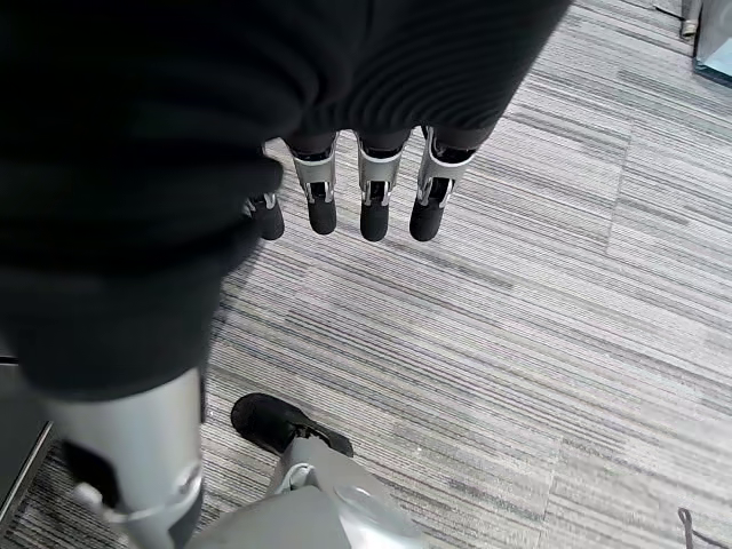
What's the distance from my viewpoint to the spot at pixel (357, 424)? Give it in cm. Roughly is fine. 54 cm
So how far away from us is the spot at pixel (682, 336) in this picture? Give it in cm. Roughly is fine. 57 cm
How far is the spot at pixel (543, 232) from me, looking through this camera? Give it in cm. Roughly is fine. 62 cm
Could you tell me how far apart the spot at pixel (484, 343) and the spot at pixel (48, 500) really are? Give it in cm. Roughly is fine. 67 cm
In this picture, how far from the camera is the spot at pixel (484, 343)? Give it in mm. 568 mm
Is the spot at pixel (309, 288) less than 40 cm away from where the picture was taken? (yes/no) no
